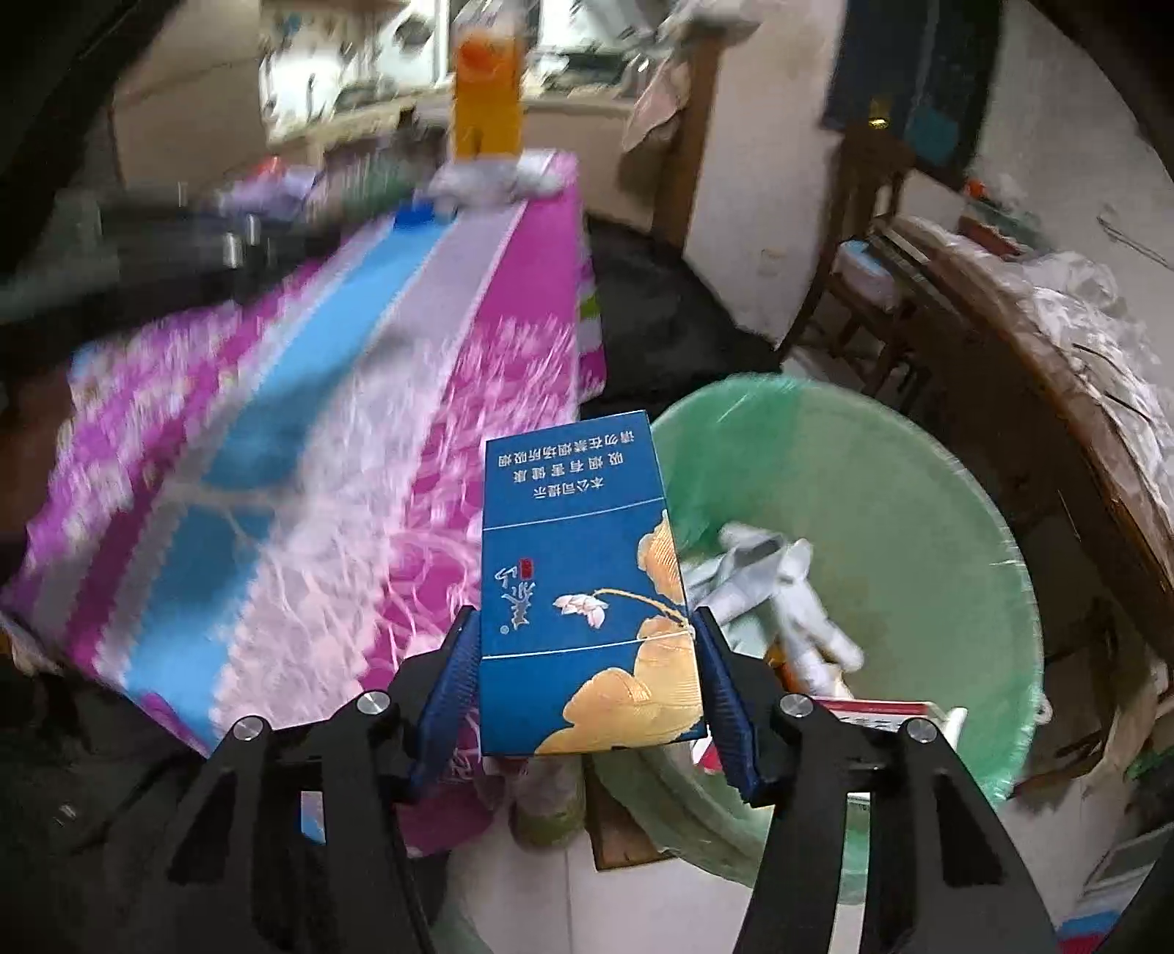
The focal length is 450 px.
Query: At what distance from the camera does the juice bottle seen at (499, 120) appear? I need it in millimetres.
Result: 410
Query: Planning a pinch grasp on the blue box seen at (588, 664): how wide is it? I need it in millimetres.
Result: 54
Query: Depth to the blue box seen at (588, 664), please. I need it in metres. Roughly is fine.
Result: 0.11
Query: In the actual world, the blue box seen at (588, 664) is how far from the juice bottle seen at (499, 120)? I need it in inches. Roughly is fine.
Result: 24
